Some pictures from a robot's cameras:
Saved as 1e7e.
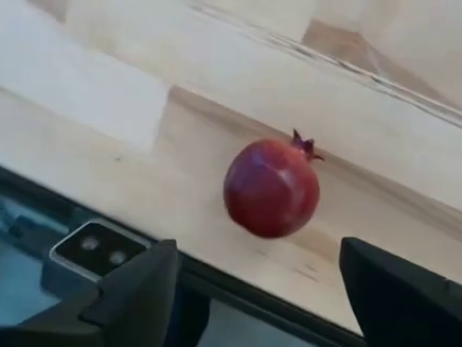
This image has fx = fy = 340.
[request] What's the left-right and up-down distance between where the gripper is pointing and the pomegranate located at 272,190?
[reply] You'd go 0.8 centimetres right and 0.2 centimetres up.
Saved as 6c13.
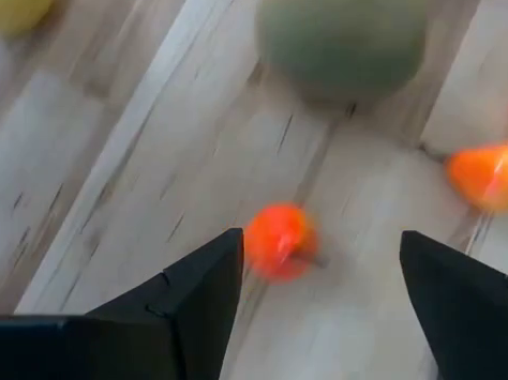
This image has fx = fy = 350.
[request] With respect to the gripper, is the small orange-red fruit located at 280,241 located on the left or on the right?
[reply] Going by the photo, left.
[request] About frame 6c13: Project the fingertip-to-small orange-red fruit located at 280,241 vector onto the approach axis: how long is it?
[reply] Estimated 2.1 centimetres.
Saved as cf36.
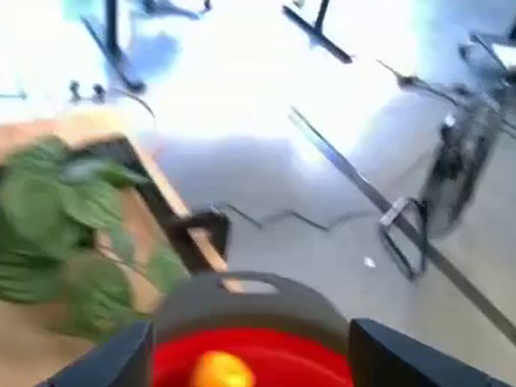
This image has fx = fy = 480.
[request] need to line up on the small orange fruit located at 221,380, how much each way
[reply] Shift 0.7 centimetres left and 9.0 centimetres down.
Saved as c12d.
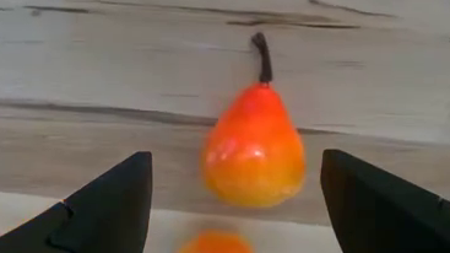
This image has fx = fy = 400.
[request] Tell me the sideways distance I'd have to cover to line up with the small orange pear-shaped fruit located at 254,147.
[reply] About 0.3 centimetres right, I think.
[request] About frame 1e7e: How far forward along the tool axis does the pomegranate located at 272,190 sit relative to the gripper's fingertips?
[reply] About 5.0 centimetres along the axis.
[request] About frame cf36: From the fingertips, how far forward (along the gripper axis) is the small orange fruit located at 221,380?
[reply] 11.1 centimetres.
